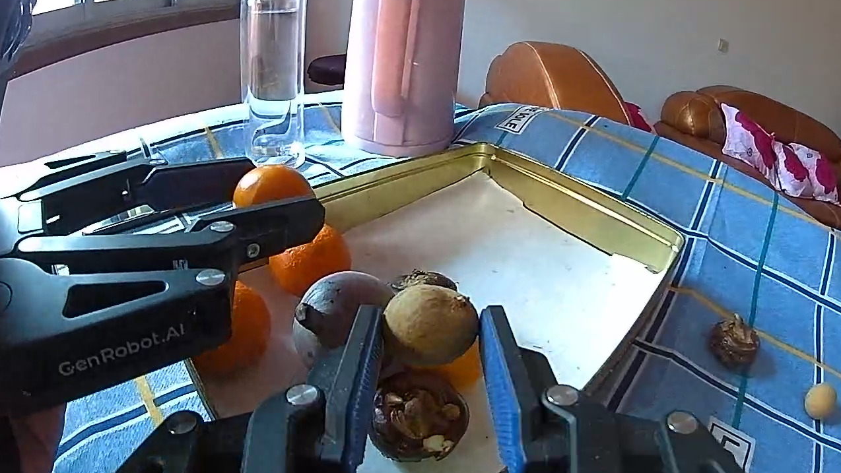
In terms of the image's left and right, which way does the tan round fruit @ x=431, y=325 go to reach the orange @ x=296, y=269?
left
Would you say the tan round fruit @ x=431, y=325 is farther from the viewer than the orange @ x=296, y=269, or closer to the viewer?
closer
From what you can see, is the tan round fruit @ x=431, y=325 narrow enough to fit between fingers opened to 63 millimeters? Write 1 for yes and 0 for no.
1
